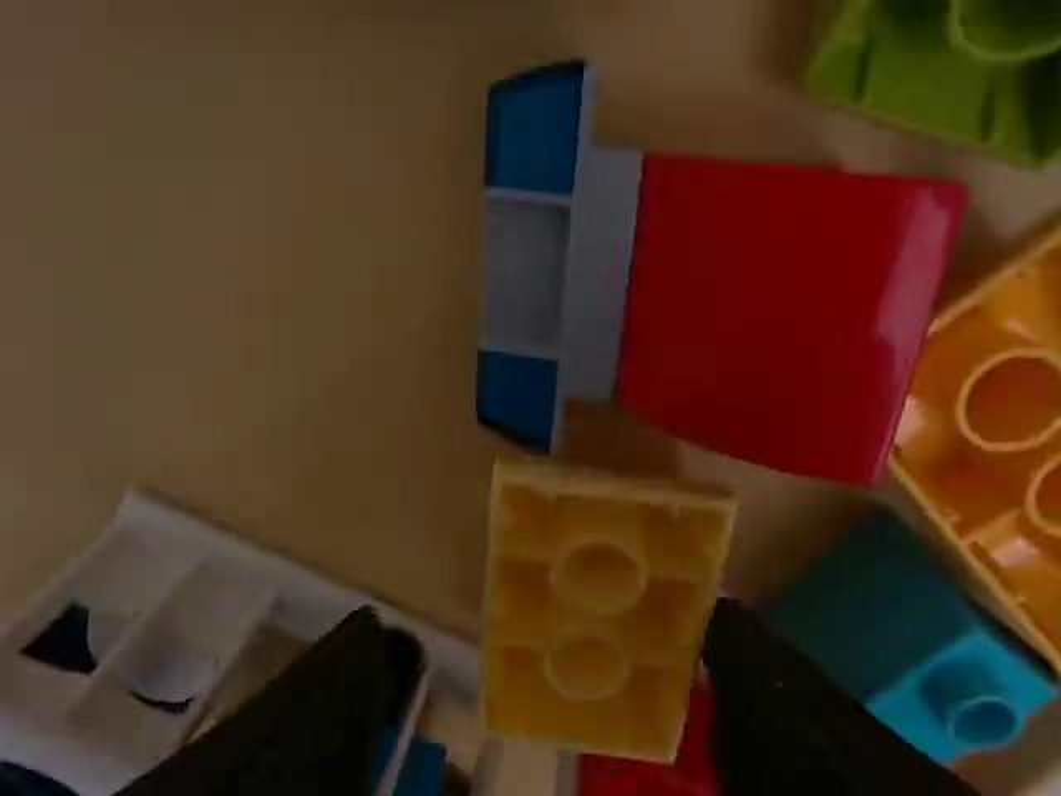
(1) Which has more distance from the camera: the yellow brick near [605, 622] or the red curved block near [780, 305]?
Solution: yellow brick
